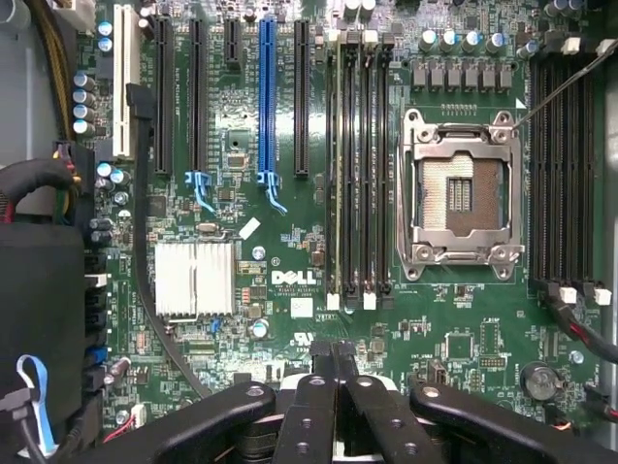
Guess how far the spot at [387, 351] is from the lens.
Roughly 9.0 inches

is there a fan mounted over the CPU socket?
No, there's no fan over the CPU socket.

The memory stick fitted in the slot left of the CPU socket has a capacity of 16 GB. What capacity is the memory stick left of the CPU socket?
16 GB

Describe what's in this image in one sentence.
A top-down view of a green computer motherboard with an exposed CPU socket, memory and expansion slots, cables along the sides, and a black gripper at the bottom edge.

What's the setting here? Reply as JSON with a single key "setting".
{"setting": "inside of an open computer, with the motherboard exposed"}

